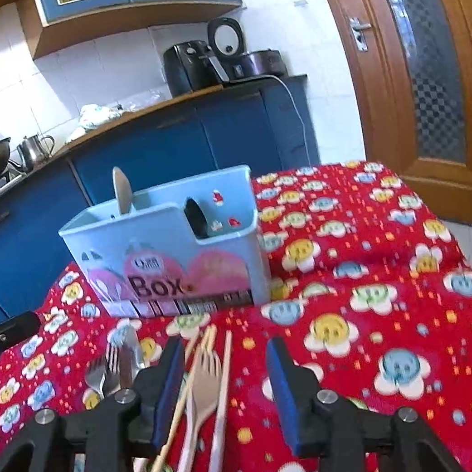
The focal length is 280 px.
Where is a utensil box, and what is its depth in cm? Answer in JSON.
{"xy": [146, 265], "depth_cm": 23.5}
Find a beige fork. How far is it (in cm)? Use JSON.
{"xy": [206, 386], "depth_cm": 17.8}
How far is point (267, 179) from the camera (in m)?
0.48
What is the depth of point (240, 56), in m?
1.07
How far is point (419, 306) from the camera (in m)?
0.18
